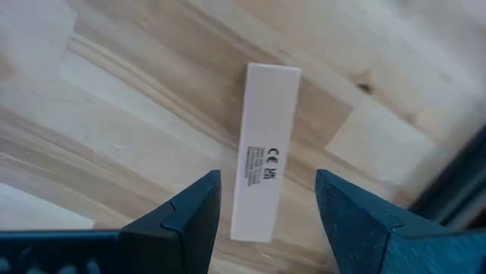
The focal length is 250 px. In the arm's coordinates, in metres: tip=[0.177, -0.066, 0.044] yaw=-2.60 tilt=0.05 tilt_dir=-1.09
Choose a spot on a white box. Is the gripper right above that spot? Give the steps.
White box: pixel (264, 149)
Spot straight below the gripper: (264, 144)
Error right in the image ≈ 0.000 m
Error up in the image ≈ -0.004 m
Image right, in the arm's axes = (cos(yaw), sin(yaw)) = (cos(-2.60), sin(-2.60)) = (-0.857, -0.516)
Image up, in the arm's axes = (-sin(yaw), cos(yaw)) = (0.516, -0.857)
Move = error right * image right + error up * image up = 0.000 * (-0.857, -0.516) + (-0.004) * (0.516, -0.857) = (-0.002, 0.003) m
New position = tip + move = (0.177, -0.066) + (-0.002, 0.003) = (0.175, -0.063) m
Length of the move = sqrt((-0.002)^2 + 0.003^2) = 0.004 m
Lined up (within 0.02 m)? 0.004 < 0.02, so yes
